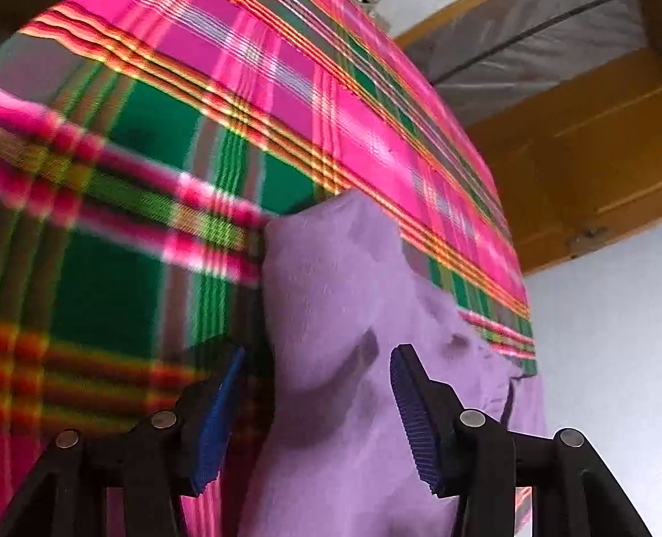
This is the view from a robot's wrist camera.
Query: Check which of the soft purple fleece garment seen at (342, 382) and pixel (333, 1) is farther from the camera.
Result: pixel (333, 1)
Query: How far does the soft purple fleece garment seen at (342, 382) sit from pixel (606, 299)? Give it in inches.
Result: 60.0
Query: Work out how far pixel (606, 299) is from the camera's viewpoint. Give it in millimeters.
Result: 1112
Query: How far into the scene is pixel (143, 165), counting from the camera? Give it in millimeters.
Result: 118
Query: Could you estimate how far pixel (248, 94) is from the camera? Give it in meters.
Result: 0.178
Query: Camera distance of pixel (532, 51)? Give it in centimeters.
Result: 134.4
